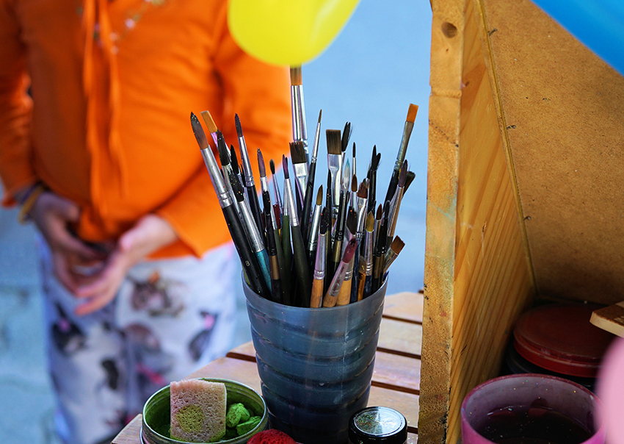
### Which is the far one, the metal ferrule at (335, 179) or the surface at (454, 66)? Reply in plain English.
The metal ferrule at (335, 179) is more distant.

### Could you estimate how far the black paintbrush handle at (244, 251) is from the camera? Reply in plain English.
That's 58.7 centimeters.

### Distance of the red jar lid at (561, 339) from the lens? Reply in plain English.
Its depth is about 61.9 centimeters.

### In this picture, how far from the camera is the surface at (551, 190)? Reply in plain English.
59.9 centimeters from the camera.

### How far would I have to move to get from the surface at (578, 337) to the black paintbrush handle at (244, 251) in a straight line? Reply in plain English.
Approximately 22.7 centimeters.

